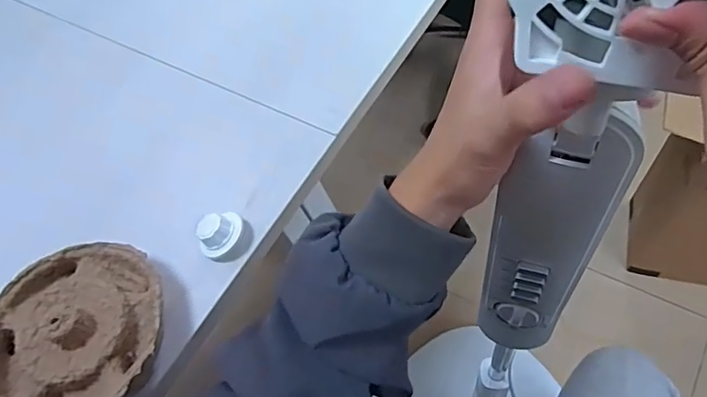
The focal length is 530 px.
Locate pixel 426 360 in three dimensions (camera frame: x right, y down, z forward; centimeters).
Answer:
(16.4, 35.4, 112.4)

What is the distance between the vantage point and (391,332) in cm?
31.6

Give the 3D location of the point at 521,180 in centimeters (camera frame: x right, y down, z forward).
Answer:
(10.3, -1.1, 31.3)

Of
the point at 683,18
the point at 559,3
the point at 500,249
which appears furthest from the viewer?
the point at 500,249

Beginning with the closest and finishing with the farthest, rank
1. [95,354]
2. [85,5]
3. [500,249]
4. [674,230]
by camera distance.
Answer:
[500,249]
[95,354]
[674,230]
[85,5]

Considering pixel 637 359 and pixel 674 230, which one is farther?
pixel 674 230

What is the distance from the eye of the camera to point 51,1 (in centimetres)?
143.7

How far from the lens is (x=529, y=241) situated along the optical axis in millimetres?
370

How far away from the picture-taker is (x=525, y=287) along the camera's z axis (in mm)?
411

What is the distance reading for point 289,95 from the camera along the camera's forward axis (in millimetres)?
1634

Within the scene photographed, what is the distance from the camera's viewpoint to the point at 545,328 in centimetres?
46.9

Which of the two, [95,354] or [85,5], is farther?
[85,5]

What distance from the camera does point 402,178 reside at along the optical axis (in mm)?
311

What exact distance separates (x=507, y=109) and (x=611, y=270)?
121.2 centimetres

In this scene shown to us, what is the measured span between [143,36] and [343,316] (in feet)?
4.793

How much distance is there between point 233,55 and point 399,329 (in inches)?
56.03

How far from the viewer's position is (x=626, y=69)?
0.669 ft

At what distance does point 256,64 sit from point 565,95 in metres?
1.527

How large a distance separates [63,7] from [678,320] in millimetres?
1653

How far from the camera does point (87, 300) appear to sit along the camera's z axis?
51.5 centimetres

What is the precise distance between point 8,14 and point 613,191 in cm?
149.5

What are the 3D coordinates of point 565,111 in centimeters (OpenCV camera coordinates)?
(8.5, -3.4, 20.7)
